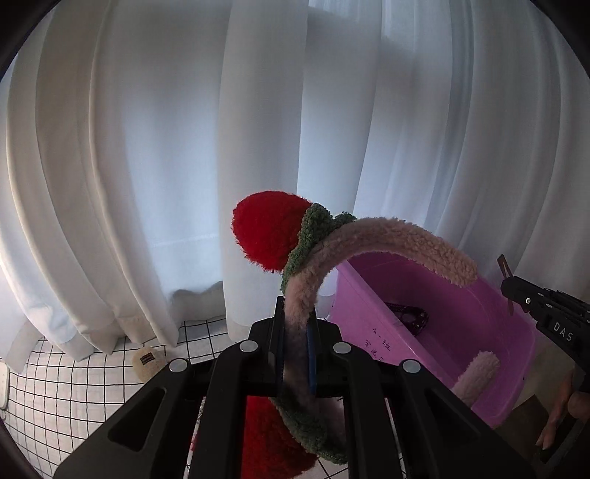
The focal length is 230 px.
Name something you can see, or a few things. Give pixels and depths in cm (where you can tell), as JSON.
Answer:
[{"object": "fuzzy pink headband", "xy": [391, 236]}, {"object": "purple bin", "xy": [461, 317], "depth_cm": 34.7}]

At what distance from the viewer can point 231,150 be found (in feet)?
0.689

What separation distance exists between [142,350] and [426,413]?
419 millimetres

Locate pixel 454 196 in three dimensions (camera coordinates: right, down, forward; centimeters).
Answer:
(34.5, -10.6, 39.2)

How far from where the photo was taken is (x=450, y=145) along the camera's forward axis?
39.2 cm

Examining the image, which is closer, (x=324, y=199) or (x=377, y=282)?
(x=324, y=199)

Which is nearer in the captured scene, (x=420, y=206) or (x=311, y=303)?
(x=311, y=303)

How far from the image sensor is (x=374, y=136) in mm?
327

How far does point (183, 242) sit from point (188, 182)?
0.327 feet

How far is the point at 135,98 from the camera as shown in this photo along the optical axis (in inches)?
7.18

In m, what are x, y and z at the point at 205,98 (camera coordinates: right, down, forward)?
(-0.113, -0.187, 0.227)

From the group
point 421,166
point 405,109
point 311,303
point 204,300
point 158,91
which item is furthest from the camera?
point 204,300

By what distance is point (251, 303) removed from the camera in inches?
12.71

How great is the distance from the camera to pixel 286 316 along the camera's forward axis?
4.07 inches

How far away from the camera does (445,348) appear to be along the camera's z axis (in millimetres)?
374

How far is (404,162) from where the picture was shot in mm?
371

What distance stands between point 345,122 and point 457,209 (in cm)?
32.9

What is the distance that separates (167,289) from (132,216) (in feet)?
0.543
